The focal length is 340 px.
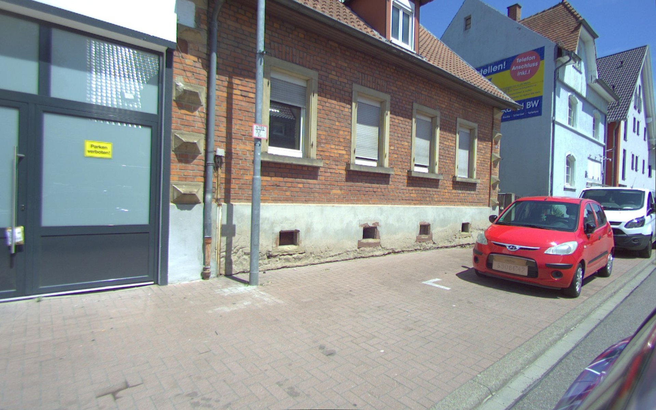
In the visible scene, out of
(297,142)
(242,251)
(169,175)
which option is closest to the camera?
(169,175)

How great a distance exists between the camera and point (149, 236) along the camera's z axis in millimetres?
4892

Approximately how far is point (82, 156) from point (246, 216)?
236 centimetres

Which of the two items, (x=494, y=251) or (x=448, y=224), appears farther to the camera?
(x=448, y=224)

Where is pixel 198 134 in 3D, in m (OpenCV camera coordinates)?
(-1.94, -0.99, 5.25)

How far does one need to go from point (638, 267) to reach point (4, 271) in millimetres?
11604

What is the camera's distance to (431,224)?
9.10 meters

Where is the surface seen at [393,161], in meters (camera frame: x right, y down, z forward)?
(1.67, -0.91, 8.15)

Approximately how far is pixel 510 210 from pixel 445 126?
12.1ft

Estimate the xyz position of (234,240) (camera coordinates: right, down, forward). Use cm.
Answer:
(-148, 63, 564)

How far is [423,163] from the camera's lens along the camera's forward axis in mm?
9186

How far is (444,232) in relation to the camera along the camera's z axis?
9.54m

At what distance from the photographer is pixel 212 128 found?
5.31 meters

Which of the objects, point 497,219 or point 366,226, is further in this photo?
point 366,226

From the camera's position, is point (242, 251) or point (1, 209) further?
point (242, 251)

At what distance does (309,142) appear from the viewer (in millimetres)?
6647

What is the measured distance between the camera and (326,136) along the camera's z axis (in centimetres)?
689

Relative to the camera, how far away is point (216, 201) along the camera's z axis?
18.0 feet

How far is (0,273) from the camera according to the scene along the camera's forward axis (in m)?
3.93

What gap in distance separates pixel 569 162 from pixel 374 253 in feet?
50.4

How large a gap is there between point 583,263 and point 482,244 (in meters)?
1.43

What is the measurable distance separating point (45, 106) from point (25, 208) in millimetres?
1215

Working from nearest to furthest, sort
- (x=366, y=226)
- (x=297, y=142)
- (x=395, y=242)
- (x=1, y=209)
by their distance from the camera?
1. (x=1, y=209)
2. (x=297, y=142)
3. (x=366, y=226)
4. (x=395, y=242)
